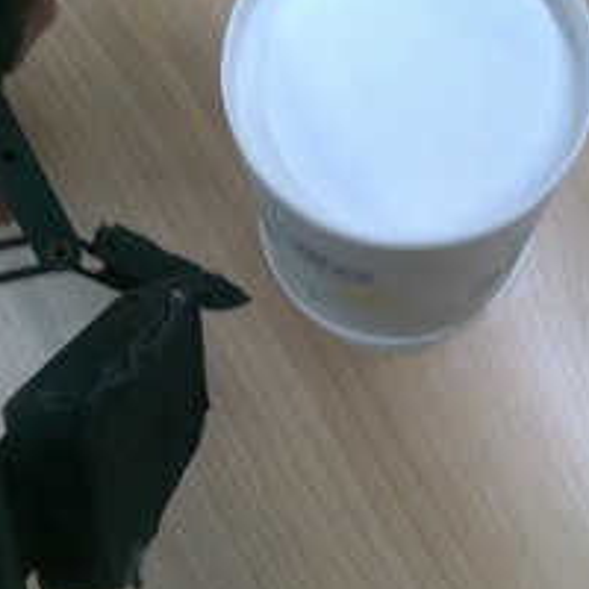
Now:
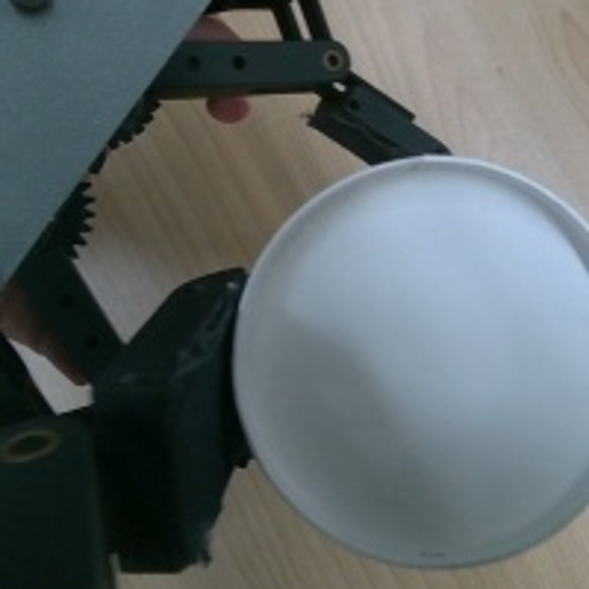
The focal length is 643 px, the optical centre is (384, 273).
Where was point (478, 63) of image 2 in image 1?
hidden
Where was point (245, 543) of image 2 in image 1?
[221, 477]
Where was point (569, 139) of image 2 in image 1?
hidden
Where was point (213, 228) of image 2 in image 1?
[189, 167]
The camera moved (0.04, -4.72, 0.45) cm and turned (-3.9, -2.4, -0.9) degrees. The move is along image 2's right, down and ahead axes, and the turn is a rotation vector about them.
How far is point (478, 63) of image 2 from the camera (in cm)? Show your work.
Same point in image 1: hidden, so can't triangulate
Depth ≈ 27.4 cm
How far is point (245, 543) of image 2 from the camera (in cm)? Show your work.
Same point in image 1: (221, 477)
Lens distortion: small
Corrected for the turn = (221, 477) rotated by (3.9, 2.4, 0.9) degrees = (249, 426)
Shift in y = 426 - 543 = -117 px
Pixels from centre = 426 - 273 = 153 px
Depth = (focal length × move down - pixels from centre × move ahead) / shift = (643 × (-4.72) - 153 × 0.45) / (-117) = (-3034.96 - 68.85) / (-117) = -3103.81 / (-117) = 26.5 cm
